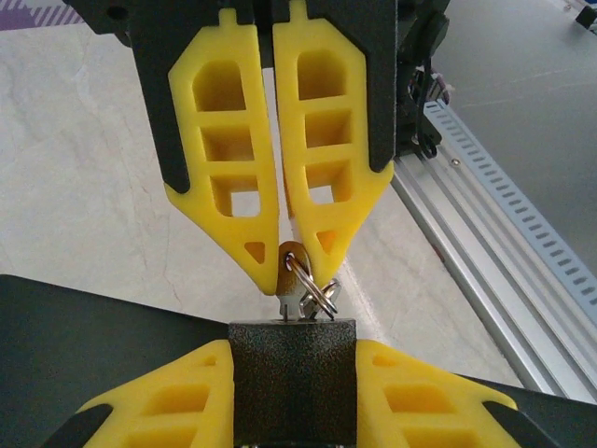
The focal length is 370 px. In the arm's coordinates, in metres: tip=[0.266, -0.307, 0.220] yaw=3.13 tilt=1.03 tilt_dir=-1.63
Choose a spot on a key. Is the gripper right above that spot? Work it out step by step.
Key: pixel (292, 264)
Where the gripper would land: (296, 363)
Gap right in the picture: about -0.002 m
Gap up in the picture: about 0.022 m
Picture right, in the arm's axes = (cos(yaw), sin(yaw)) = (cos(3.13), sin(3.13)) = (-1.000, 0.012)
Picture up, in the arm's axes = (-sin(yaw), cos(yaw)) = (-0.012, -1.000)
Move = gap right * picture right + gap up * picture up = -0.002 * (-1.000, 0.012) + 0.022 * (-0.012, -1.000) = (0.002, -0.022) m
New position = tip + move = (0.266, -0.307) + (0.002, -0.022) = (0.268, -0.329) m
Distance to move = sqrt(0.002^2 + (-0.022)^2) = 0.022 m
Lined up (within 0.02 m)? 0.022 >= 0.02, so no
